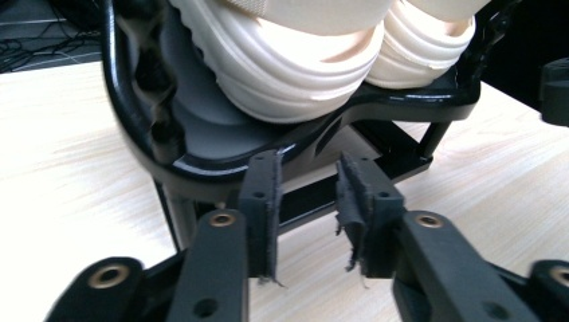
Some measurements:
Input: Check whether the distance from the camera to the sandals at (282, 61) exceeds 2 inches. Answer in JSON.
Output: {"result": true}
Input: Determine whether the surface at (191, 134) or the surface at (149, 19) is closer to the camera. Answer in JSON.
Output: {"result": "surface at (149, 19)"}
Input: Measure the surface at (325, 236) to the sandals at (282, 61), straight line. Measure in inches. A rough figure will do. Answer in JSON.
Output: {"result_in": 6}
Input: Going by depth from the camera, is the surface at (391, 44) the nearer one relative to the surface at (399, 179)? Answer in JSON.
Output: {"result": true}
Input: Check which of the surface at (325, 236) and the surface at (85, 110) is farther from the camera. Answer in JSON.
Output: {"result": "surface at (85, 110)"}
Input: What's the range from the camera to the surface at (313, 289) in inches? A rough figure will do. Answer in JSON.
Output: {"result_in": 8}
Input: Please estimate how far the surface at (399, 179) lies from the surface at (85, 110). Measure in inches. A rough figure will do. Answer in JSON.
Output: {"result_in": 14}
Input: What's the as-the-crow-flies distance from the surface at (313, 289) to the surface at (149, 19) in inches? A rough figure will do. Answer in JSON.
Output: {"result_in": 8}
